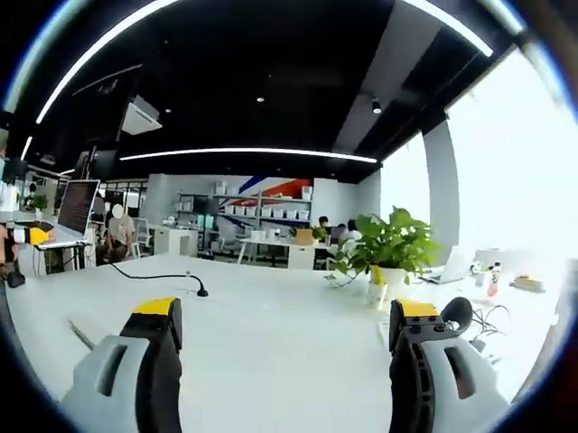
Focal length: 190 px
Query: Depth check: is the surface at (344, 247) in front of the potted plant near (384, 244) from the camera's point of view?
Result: no
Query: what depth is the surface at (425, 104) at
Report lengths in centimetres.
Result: around 181.6 centimetres
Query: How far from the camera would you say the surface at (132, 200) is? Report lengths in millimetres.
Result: around 4707 millimetres
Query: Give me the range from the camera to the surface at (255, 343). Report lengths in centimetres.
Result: around 33.1 centimetres
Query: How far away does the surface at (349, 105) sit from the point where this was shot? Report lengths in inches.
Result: around 92.9 inches
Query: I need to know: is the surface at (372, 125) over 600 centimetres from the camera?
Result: no
